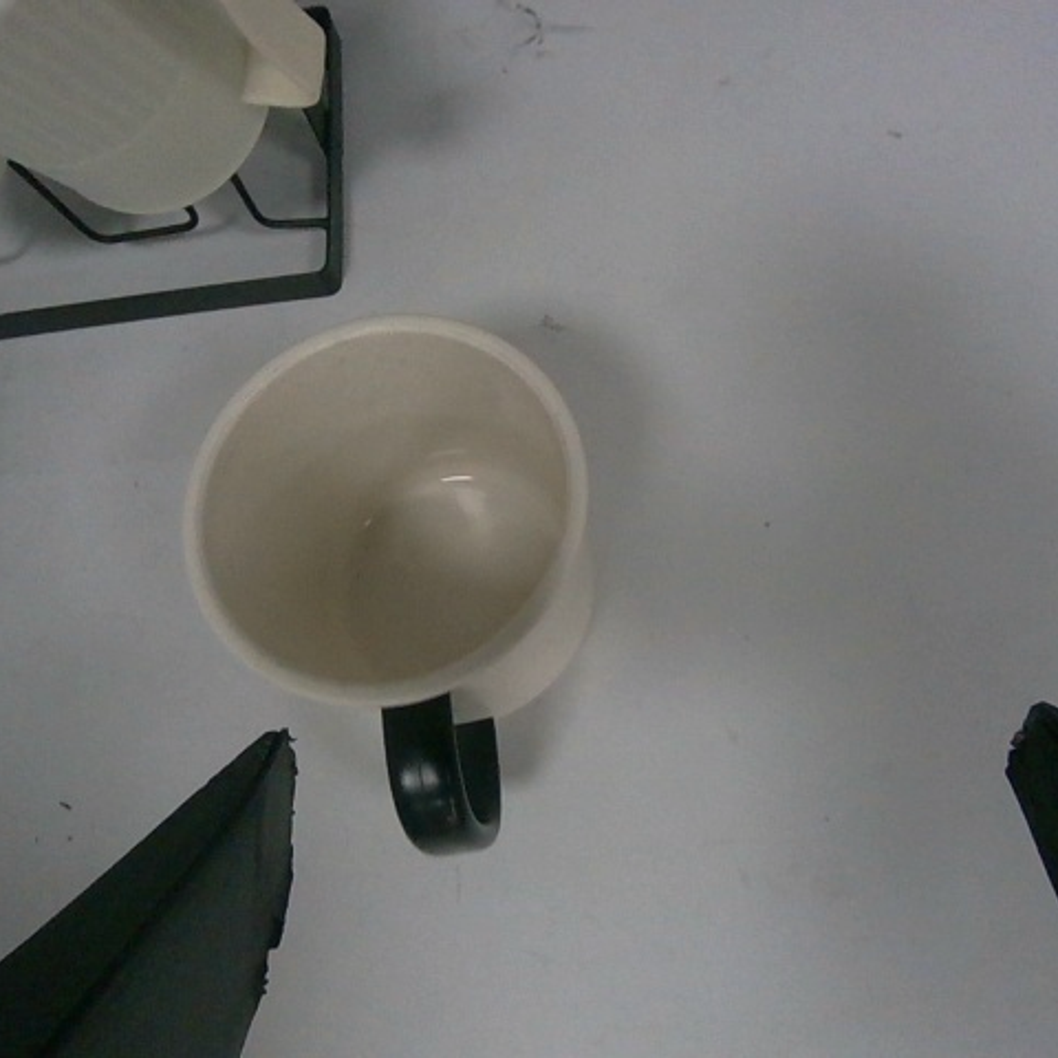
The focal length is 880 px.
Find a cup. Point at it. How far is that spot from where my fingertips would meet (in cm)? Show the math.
Where the fingertips would meet: pixel (614, 737), depth ≈ 10.0 cm
Cup: pixel (391, 490), depth ≈ 29.2 cm
Ahead = object depth - fingertip depth = 29.2 - 10.0 = 19.2 cm
Right of the fingertips ≈ -5.9 cm
Down from the fingertips ≈ -3.9 cm
Straight-line distance = sqrt(ahead^2 + right^2 + down^2) = sqrt(19.2^2 + (-5.9)^2 + (-3.9)^2) = 20.5 cm
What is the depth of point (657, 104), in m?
0.336
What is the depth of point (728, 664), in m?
0.267
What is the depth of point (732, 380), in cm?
29.6
